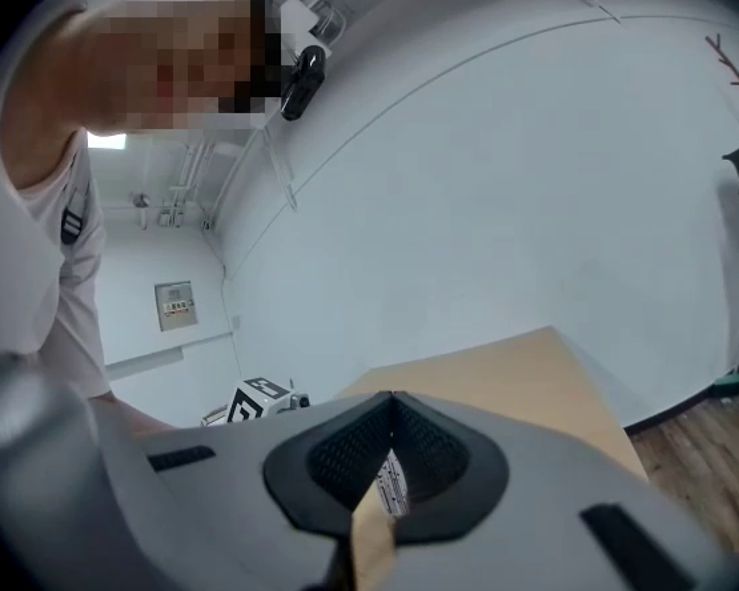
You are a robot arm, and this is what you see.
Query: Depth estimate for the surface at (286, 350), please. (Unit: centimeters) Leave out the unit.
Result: 143.4
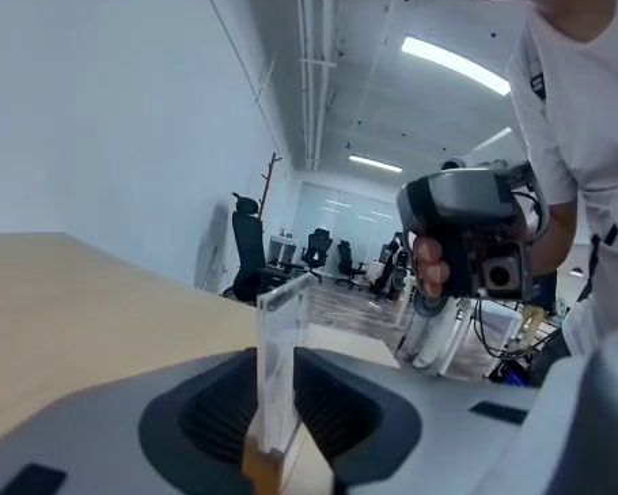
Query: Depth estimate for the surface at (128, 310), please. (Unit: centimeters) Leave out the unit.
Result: 21.8
